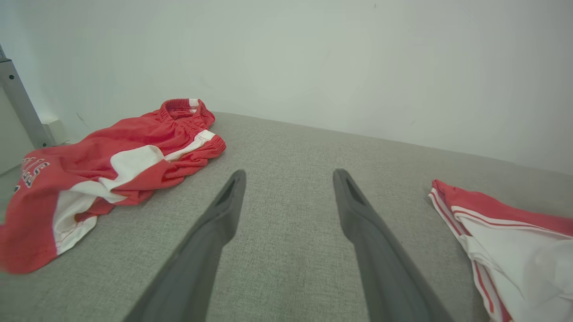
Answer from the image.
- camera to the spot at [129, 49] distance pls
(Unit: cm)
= 57.5
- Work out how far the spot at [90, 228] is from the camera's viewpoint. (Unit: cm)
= 19.4
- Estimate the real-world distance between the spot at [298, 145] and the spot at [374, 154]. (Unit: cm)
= 12.8
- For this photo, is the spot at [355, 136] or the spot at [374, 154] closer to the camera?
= spot at [374, 154]
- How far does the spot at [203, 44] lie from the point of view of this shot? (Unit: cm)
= 55.0
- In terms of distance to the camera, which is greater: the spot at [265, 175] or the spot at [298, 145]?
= spot at [298, 145]
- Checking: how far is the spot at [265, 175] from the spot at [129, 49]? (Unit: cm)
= 60.6
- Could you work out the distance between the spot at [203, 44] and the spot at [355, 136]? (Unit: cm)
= 45.4
